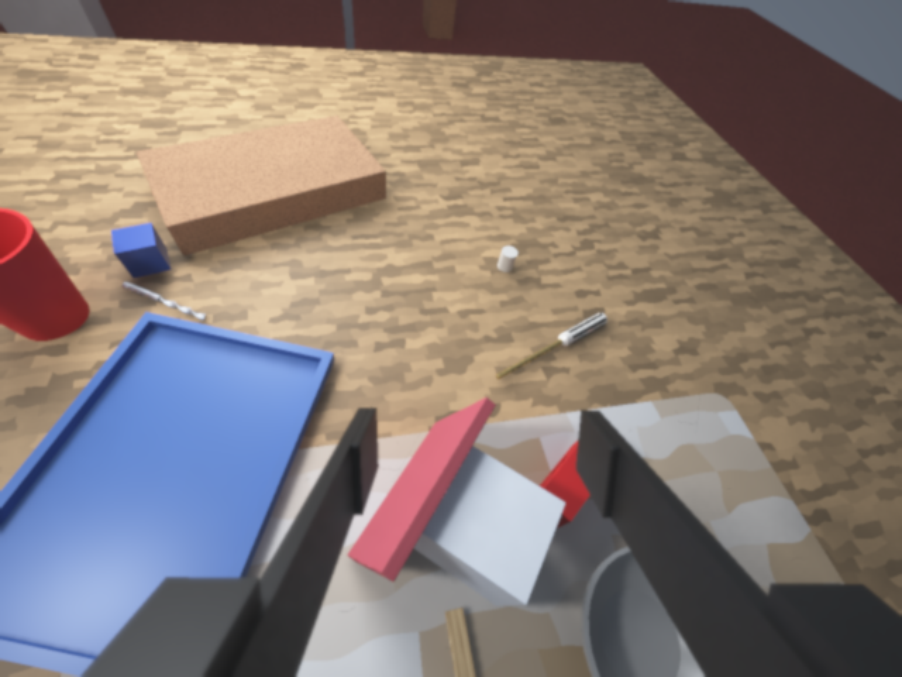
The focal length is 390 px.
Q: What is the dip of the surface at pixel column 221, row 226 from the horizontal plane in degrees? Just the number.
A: 90
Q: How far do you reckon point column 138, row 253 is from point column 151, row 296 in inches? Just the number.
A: 1.6
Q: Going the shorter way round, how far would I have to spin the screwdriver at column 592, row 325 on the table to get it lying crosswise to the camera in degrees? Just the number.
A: 34
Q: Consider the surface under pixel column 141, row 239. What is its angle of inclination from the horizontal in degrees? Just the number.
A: 1
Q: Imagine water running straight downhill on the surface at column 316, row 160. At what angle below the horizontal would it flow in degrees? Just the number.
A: 0
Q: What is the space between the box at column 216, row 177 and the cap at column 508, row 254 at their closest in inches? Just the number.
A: 6.5
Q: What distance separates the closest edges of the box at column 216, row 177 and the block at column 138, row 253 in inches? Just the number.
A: 0.4
